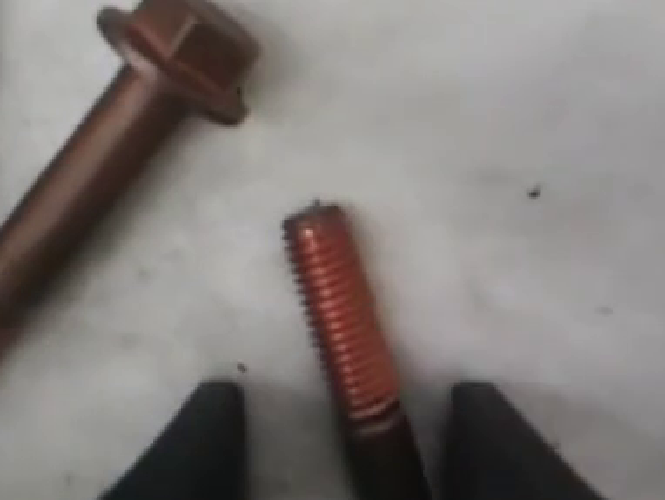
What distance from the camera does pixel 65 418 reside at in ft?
0.392

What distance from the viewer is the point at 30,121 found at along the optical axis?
109mm

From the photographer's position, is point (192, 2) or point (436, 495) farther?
point (436, 495)

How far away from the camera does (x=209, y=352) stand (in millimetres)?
118

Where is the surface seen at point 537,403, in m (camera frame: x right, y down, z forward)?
(0.029, 0.022, 0.121)

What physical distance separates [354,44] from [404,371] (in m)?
0.045

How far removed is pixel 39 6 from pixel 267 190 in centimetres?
3.6

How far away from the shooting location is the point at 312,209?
0.345 ft

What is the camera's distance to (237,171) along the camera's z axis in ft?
0.365

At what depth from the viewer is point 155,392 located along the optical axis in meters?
0.119

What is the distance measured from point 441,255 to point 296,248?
22 millimetres

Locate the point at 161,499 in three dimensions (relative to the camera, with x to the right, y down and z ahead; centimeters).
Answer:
(-1.7, 2.5, 8.7)

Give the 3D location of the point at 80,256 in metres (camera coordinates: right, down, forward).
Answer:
(-0.033, 0.001, 0.114)

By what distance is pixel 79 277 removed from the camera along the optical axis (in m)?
0.114

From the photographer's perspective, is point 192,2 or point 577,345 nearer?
point 192,2

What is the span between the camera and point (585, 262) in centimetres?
11.6

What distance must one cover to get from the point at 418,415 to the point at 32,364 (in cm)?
5.3

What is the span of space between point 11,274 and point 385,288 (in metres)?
0.048

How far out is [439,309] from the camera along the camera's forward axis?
117 mm

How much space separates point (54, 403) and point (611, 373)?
7.7 centimetres

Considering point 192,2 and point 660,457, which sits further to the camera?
point 660,457
